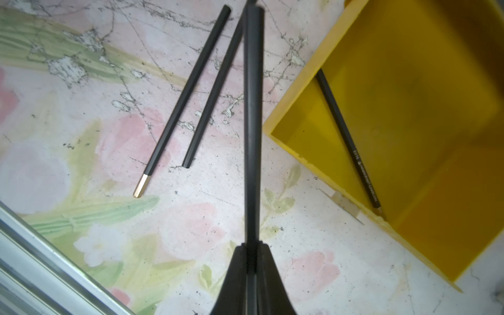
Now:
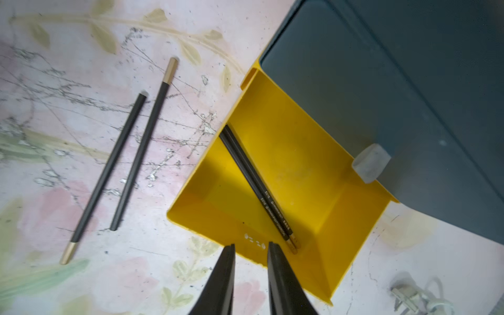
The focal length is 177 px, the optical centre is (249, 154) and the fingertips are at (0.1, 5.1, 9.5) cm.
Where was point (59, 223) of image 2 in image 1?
[133, 153]
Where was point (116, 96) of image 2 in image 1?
[197, 10]
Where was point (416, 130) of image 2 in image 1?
out of view
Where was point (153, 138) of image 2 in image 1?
[233, 66]
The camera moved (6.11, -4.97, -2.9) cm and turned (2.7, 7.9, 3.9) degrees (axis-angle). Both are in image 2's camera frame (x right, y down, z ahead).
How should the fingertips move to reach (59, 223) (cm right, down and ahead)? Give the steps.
Match in image 1: (133, 153)
Lens distortion: small, but non-square pixels can throw off triangulation
Depth ≈ 17.7 cm
Right of the camera ≈ -19.1 cm
Down from the camera ≈ 6.5 cm
From the fingertips = (right, down, depth) − fingertips = (-19.1, 6.5, 17.7) − (0.1, 5.1, 9.5) = (-19.2, 1.4, 8.2) cm
If I closed now, would that point be between the fingertips? no
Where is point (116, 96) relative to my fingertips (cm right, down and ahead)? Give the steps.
Match in image 1: (197, 10)
Lens distortion: small
Corrected for the turn = (197, 10) rotated by (-2.7, -7.9, -3.9) degrees = (162, 21)
Shift in y = 21 − 96 = -75 px
Pixels from centre = 21 − 154 = -133 px
Depth = (focal length × move down − pixels from centre × move ahead) / shift = (177 × (-4.97) − (-133) × (-2.9)) / (-75) = (-879.69 − 385.7) / (-75) = -1265.39 / (-75) = 16.9 cm
Right of the camera ≈ -12.7 cm
Down from the camera ≈ -5.1 cm
From the fingertips = (right, down, depth) − fingertips = (-12.7, -5.1, 16.9) − (0.1, 5.1, 9.5) = (-12.8, -10.2, 7.4) cm
If I closed now, would that point be between the fingertips? no
